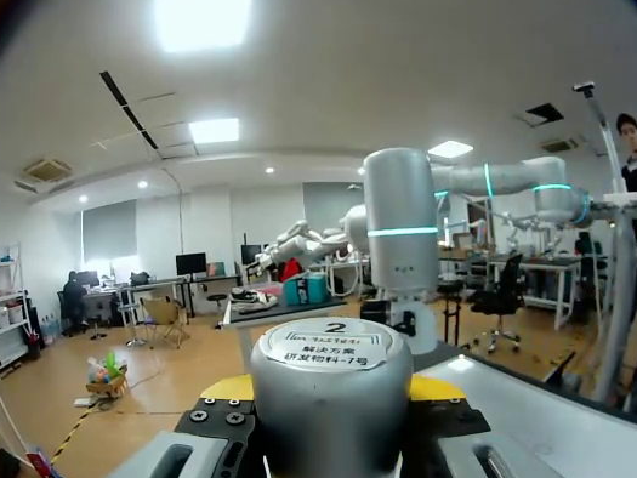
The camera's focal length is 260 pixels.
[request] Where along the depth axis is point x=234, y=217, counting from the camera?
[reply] 476.5 centimetres.
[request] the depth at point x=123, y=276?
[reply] 406.4 centimetres.
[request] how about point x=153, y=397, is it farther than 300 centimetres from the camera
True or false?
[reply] False.
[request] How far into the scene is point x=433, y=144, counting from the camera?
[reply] 368.5 centimetres.
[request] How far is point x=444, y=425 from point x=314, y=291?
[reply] 149.0 centimetres.
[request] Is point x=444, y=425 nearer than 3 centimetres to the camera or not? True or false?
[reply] False.
